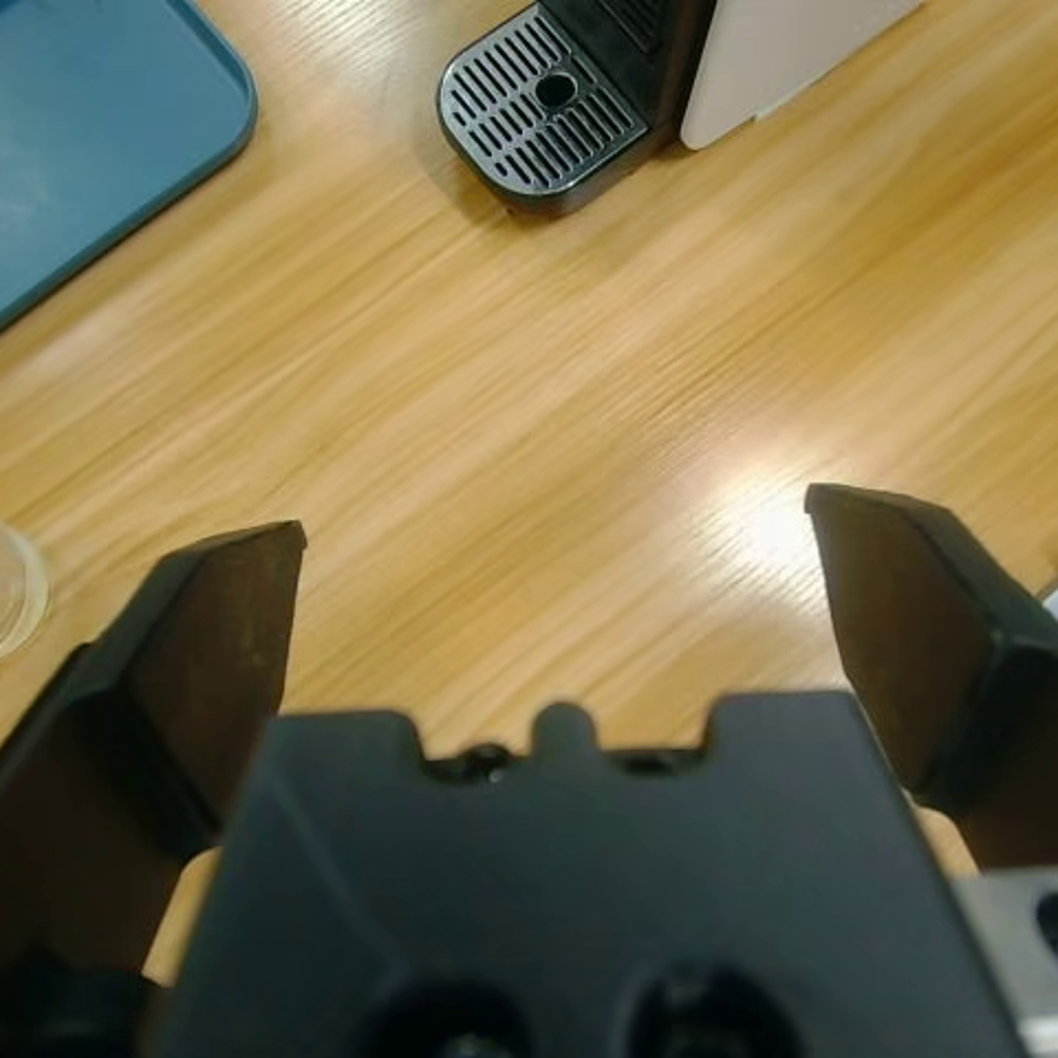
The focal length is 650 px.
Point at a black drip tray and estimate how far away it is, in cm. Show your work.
Position in the image: (527, 109)
Edges: (475, 44), (588, 179)
Apparent size = sqrt((588 - 475)**2 + (179 - 44)**2) = 176 px
True size ~ 8.4 cm
Distance = focal length * true size / apparent size = 650 * 8.4 / 176 = 31.0 cm
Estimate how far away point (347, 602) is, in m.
0.30
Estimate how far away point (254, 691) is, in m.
0.10
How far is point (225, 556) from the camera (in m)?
0.10
